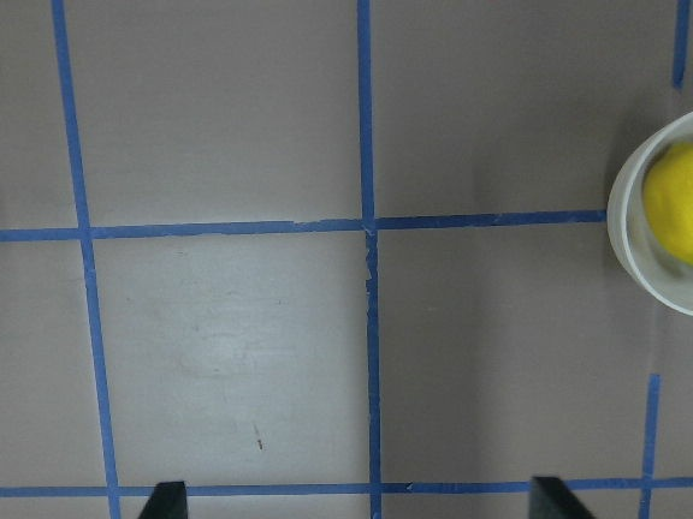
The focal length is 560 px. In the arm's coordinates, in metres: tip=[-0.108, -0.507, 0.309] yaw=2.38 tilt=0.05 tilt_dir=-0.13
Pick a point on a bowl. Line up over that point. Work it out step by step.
Bowl: pixel (657, 270)
Where the gripper would land: (342, 304)
Offset right in the image ≈ 0.258 m
Offset up in the image ≈ 0.025 m
Image right, in the arm's axes = (cos(yaw), sin(yaw)) = (cos(2.38), sin(2.38)) = (-0.724, 0.690)
Image up, in the arm's axes = (-sin(yaw), cos(yaw)) = (-0.690, -0.724)
Move = offset right × image right + offset up × image up = 0.258 × (-0.724, 0.690) + 0.025 × (-0.690, -0.724) = (-0.204, 0.160) m
New position = tip + move = (-0.108, -0.507) + (-0.204, 0.160) = (-0.312, -0.347) m
Distance to move = √((-0.204)² + 0.160²) = 0.259 m
Lined up already (within 0.02 m)? 0.259 ≥ 0.02, so no
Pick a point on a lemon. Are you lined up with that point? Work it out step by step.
Lemon: pixel (667, 195)
Where the gripper would land: (342, 304)
Offset right in the image ≈ 0.237 m
Offset up in the image ≈ 0.086 m
Image right, in the arm's axes = (cos(yaw), sin(yaw)) = (cos(2.38), sin(2.38)) = (-0.724, 0.690)
Image up, in the arm's axes = (-sin(yaw), cos(yaw)) = (-0.690, -0.724)
Move = offset right × image right + offset up × image up = 0.237 × (-0.724, 0.690) + 0.086 × (-0.690, -0.724) = (-0.231, 0.101) m
New position = tip + move = (-0.108, -0.507) + (-0.231, 0.101) = (-0.339, -0.406) m
Distance to move = √((-0.231)² + 0.101²) = 0.252 m
Lined up (within 0.02 m)? 0.252 ≥ 0.02, so no
